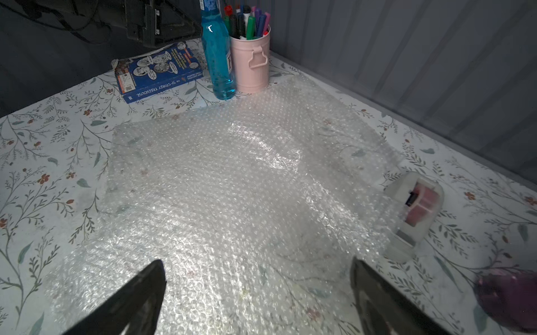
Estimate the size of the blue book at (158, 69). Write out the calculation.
Actual size ≈ 18.8 cm
Opposite edges: (118, 83), (194, 57)
Size in pixels = √((194 − 118)² + (83 − 57)²) = 80 px
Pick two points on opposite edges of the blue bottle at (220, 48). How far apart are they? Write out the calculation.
Actual size ≈ 4.9 cm
Opposite edges: (204, 51), (230, 47)
Size in pixels = √((230 − 204)² + (51 − 47)²) = 26 px
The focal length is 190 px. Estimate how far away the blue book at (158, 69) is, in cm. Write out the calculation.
Distance = focal length × actual size / size in pixels = 190 × 18.8 / 80 = 44.6 cm
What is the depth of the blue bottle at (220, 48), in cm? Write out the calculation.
Distance = focal length × actual size / size in pixels = 190 × 4.9 / 26 = 35.8 cm
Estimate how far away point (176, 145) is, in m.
0.375
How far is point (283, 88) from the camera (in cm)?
47.0
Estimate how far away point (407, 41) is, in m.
0.351
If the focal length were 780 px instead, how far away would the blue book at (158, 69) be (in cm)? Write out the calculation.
Distance = focal length × actual size / size in pixels = 780 × 18.8 / 80 = 183.3 cm
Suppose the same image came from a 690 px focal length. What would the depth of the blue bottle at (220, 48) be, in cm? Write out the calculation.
Distance = focal length × actual size / size in pixels = 690 × 4.9 / 26 = 130.0 cm
